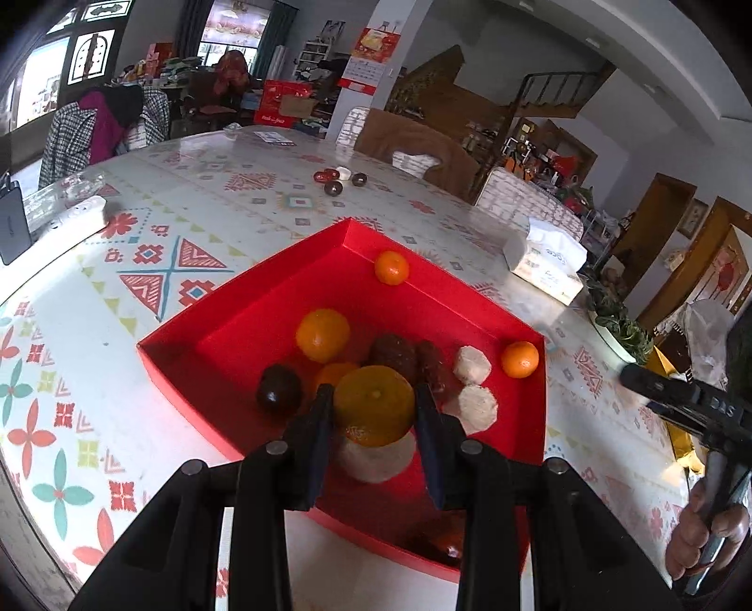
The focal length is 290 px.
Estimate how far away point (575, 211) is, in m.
2.26
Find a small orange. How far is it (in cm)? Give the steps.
Position in the image: (391, 267)
Edges: (374, 268), (409, 268)
Size in pixels = 409 - 374 = 35 px
Physical size ≈ 3.3 cm
Distance = focal length × physical size / size in pixels = 290 × 3.3 / 35 = 27.3 cm
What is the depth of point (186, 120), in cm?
204.1
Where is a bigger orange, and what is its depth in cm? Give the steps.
Position in the image: (323, 335)
Edges: (303, 354), (342, 314)
Size in pixels = √((342 - 303)² + (354 - 314)²) = 56 px
Physical size ≈ 3.5 cm
Distance = focal length × physical size / size in pixels = 290 × 3.5 / 56 = 18.1 cm
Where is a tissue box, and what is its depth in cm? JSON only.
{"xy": [548, 266], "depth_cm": 40.0}
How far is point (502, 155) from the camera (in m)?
2.26
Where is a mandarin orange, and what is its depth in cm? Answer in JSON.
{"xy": [374, 405], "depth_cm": 10.6}
